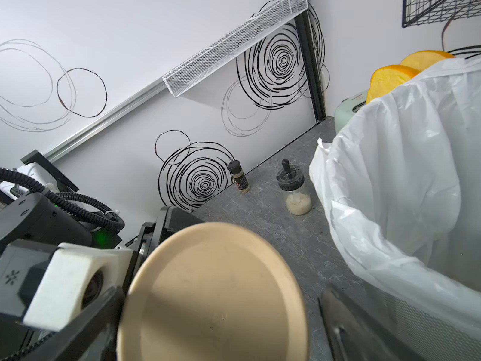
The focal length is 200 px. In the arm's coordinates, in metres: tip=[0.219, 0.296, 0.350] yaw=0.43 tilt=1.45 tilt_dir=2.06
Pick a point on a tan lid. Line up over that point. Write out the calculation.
Tan lid: pixel (214, 302)
Going straight down, the gripper lands at: (224, 294)
Offset right in the image ≈ -0.002 m
Offset up in the image ≈ -0.006 m
Image right, in the arm's axes = (cos(yaw), sin(yaw)) = (cos(0.43), sin(0.43)) = (0.909, 0.417)
Image up, in the arm's axes = (-sin(yaw), cos(yaw)) = (-0.417, 0.909)
Move = offset right × image right + offset up × image up = -0.002 × (0.909, 0.417) + (-0.006) × (-0.417, 0.909) = (0.001, -0.006) m
Goal = tip + move = (0.219, 0.296) + (0.001, -0.006) = (0.220, 0.290) m
Length of the move = √(0.001² + (-0.006)²) = 0.006 m
Lined up before moving (within 0.02 m)? 0.006 < 0.02, so yes
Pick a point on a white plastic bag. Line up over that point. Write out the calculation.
White plastic bag: pixel (414, 174)
Going straight down, the gripper lands at: (224, 294)
Offset right in the image ≈ 0.195 m
Offset up in the image ≈ 0.160 m
Image right, in the arm's axes = (cos(yaw), sin(yaw)) = (cos(0.43), sin(0.43)) = (0.909, 0.417)
Image up, in the arm's axes = (-sin(yaw), cos(yaw)) = (-0.417, 0.909)
Move = offset right × image right + offset up × image up = 0.195 × (0.909, 0.417) + 0.160 × (-0.417, 0.909) = (0.111, 0.227) m
Goal = tip + move = (0.219, 0.296) + (0.111, 0.227) = (0.330, 0.523) m
Length of the move = √(0.111² + 0.227²) = 0.253 m
Lined up before moving (within 0.02 m)? 0.253 ≥ 0.02, so no
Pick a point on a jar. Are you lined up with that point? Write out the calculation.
Jar: pixel (290, 178)
Going straight down, the gripper lands at: (224, 294)
Offset right in the image ≈ 0.066 m
Offset up in the image ≈ 0.341 m
Image right, in the arm's axes = (cos(yaw), sin(yaw)) = (cos(0.43), sin(0.43)) = (0.909, 0.417)
Image up, in the arm's axes = (-sin(yaw), cos(yaw)) = (-0.417, 0.909)
Move = offset right × image right + offset up × image up = 0.066 × (0.909, 0.417) + 0.341 × (-0.417, 0.909) = (-0.082, 0.337) m
Goal = tip + move = (0.219, 0.296) + (-0.082, 0.337) = (0.137, 0.633) m
Length of the move = √((-0.082)² + 0.337²) = 0.347 m
Lined up (within 0.02 m)? 0.347 ≥ 0.02, so no
